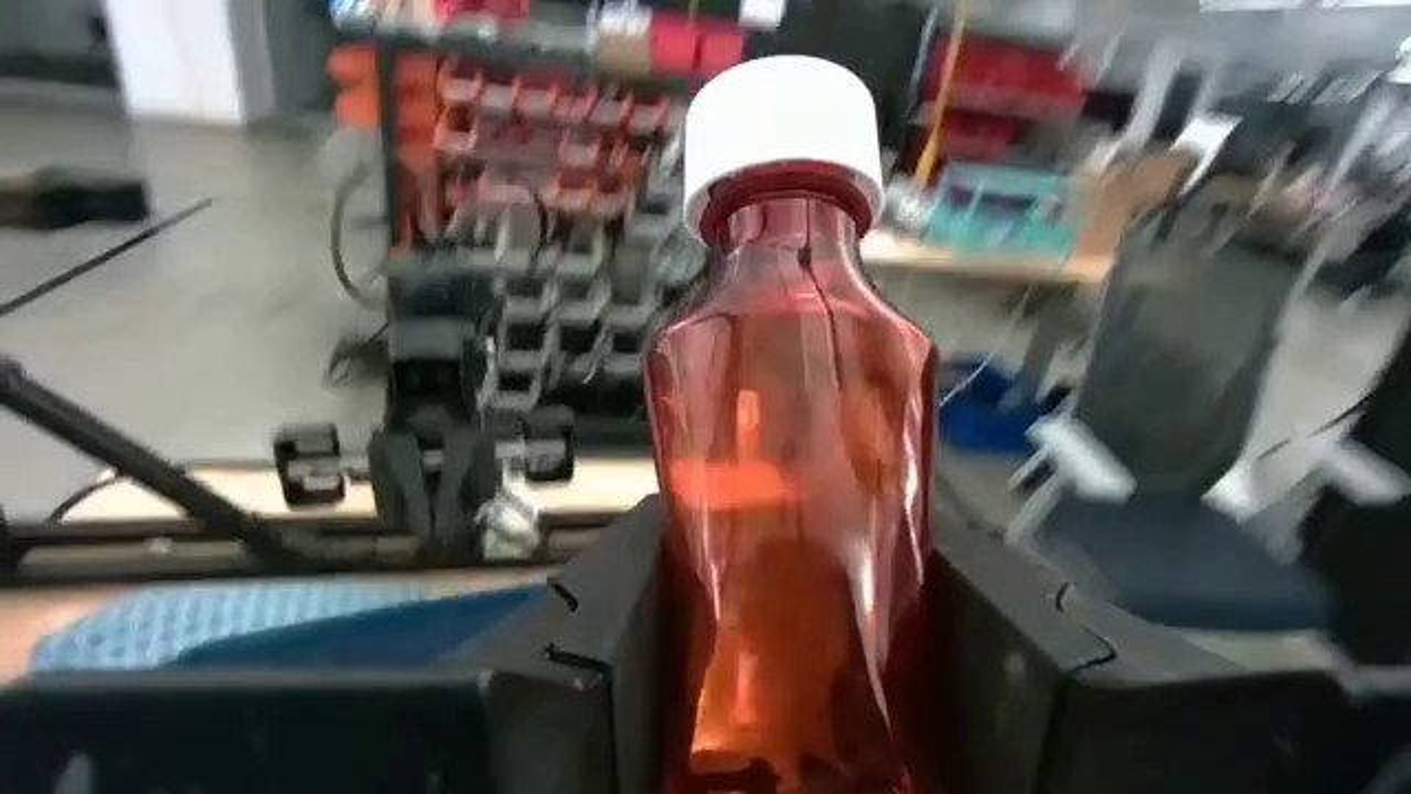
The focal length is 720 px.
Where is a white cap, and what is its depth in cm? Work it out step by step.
Position in the image: (785, 109)
Endpoints: (683, 152), (876, 130)
Span in pixels = √((876 − 683)² + (152 − 130)²) = 194 px
Physical span ≈ 2.8 cm
Distance = focal length × physical span / span in pixels = 720 × 2.8 / 194 = 10.4 cm
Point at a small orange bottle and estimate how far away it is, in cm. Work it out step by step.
Position in the image: (790, 367)
Endpoints: (653, 425), (933, 425)
Span in pixels = 933 − 653 = 280 px
Physical span ≈ 3.4 cm
Distance = focal length × physical span / span in pixels = 720 × 3.4 / 280 = 8.7 cm
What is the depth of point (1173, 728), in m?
0.04
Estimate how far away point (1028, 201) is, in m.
2.66
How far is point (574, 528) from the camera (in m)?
0.67
